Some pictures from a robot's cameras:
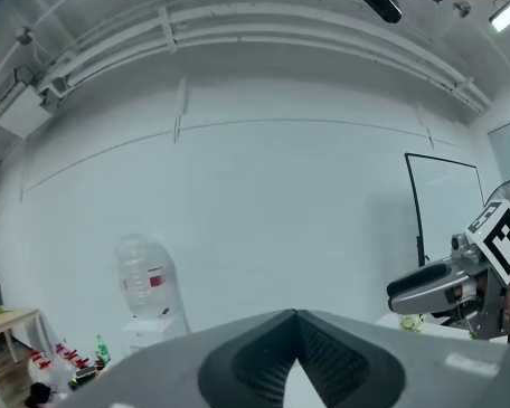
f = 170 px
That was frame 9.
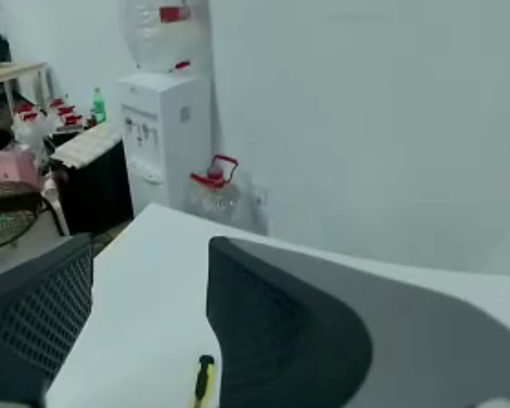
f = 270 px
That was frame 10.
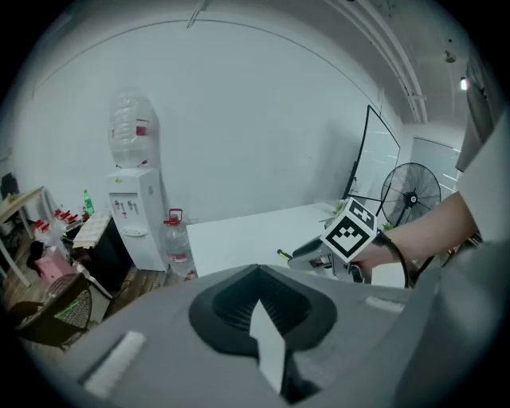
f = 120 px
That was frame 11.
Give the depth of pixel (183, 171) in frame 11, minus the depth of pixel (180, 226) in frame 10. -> 1.1 feet
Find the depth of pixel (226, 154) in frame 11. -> approx. 2.8 feet
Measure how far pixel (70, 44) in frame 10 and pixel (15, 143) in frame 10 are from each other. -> approx. 3.4 feet
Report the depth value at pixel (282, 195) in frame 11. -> approx. 3.8 feet
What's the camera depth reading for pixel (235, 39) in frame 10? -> approx. 2.9 feet
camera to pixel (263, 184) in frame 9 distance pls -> approx. 3.7 feet
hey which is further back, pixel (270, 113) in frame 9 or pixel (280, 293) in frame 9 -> pixel (270, 113) in frame 9
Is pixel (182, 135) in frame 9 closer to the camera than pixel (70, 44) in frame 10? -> yes
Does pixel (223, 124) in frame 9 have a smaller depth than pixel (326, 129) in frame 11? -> no
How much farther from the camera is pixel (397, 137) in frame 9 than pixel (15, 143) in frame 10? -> 0.8 feet
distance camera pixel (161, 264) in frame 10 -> approx. 1.3 feet
